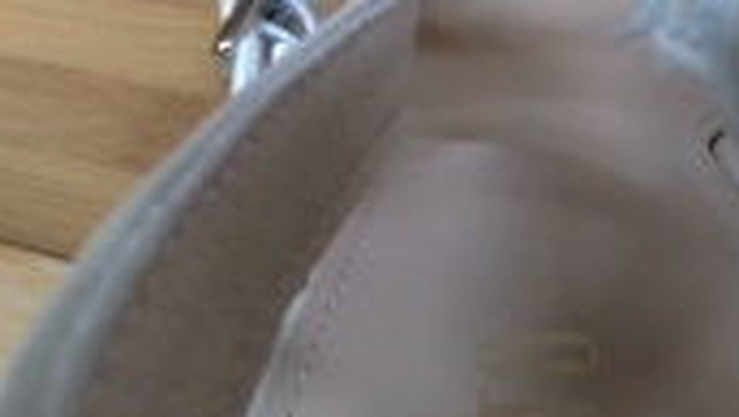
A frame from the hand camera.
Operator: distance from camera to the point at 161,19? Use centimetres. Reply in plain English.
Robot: The point at 161,19 is at a depth of 19.0 cm.
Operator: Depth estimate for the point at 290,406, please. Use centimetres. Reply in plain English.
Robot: The estimated depth of the point at 290,406 from the camera is 7.3 cm.
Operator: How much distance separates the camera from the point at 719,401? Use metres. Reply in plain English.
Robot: The point at 719,401 is at a depth of 0.070 m.
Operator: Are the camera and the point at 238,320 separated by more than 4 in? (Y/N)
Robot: N
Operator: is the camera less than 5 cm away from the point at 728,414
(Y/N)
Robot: N
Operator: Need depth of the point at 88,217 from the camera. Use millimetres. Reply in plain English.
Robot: The point at 88,217 has a depth from the camera of 162 mm.
